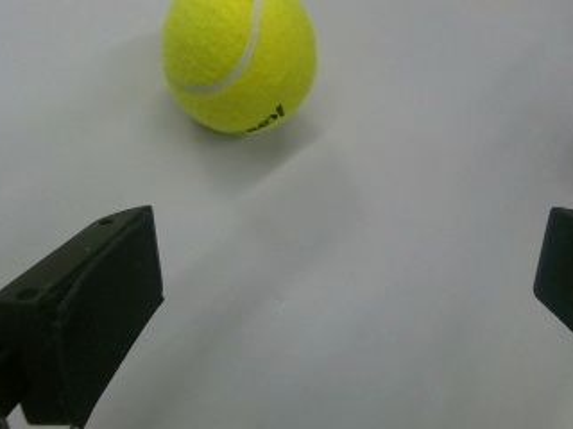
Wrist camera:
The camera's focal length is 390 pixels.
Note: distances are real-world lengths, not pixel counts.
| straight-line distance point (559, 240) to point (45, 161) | 0.186 metres. |
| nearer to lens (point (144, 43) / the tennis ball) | The tennis ball. |
